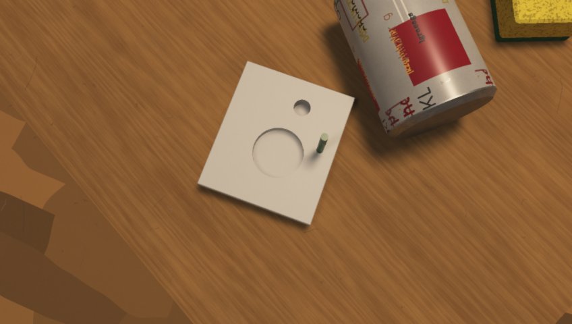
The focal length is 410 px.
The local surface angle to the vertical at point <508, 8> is 0 degrees.
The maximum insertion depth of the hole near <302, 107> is 1.1 centimetres.
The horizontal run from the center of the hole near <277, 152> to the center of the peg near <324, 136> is 3.0 centimetres.
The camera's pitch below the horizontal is 79 degrees.
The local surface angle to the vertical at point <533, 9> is 90 degrees.
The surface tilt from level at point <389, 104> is 69 degrees.
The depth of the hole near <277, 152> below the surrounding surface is 0.6 centimetres.
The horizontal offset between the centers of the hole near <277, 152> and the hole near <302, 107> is 3.8 centimetres.
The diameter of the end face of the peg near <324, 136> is 0.5 centimetres.
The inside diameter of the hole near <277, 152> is 3.7 centimetres.
